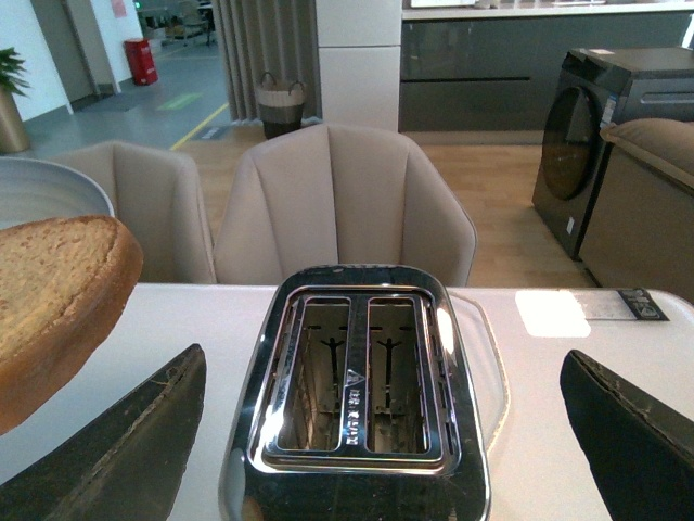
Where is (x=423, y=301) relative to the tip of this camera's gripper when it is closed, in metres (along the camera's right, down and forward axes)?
(0.056, 0.007, 0.259)

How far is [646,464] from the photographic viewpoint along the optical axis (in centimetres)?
7.5

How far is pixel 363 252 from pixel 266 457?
68.5 cm

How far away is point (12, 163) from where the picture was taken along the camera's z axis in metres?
0.256

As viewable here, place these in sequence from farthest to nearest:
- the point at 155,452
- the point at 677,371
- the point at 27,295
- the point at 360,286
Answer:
the point at 677,371 → the point at 360,286 → the point at 27,295 → the point at 155,452

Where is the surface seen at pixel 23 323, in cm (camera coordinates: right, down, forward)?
(-11.4, 2.1, 15.1)

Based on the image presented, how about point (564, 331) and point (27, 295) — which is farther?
point (564, 331)

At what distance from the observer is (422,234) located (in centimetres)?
86.6

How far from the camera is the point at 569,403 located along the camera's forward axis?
3.81 inches

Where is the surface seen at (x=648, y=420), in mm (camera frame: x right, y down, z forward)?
(53, 27, 75)

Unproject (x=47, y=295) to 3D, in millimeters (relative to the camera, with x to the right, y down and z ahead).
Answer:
(-115, 12, 164)

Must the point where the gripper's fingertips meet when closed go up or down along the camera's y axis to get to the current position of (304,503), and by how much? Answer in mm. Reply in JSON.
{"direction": "down", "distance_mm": 97}

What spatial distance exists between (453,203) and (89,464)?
2.704 ft

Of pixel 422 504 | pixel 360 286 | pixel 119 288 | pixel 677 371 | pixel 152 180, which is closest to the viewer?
pixel 119 288

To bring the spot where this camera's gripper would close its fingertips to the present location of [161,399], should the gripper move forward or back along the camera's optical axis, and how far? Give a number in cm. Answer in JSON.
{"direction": "back", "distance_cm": 2.2}

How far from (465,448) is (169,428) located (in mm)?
202

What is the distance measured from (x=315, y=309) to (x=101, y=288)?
0.208 meters

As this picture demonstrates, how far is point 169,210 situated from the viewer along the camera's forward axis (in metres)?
0.794

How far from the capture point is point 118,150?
0.823 meters

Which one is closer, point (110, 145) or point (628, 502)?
point (628, 502)

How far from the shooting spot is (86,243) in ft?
0.628

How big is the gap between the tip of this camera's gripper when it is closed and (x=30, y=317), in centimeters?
13.2

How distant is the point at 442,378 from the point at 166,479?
0.231 metres

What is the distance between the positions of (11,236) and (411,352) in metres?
0.286

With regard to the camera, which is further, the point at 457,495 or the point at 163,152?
the point at 163,152

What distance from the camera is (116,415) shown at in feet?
0.244

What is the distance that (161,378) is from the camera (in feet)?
0.279
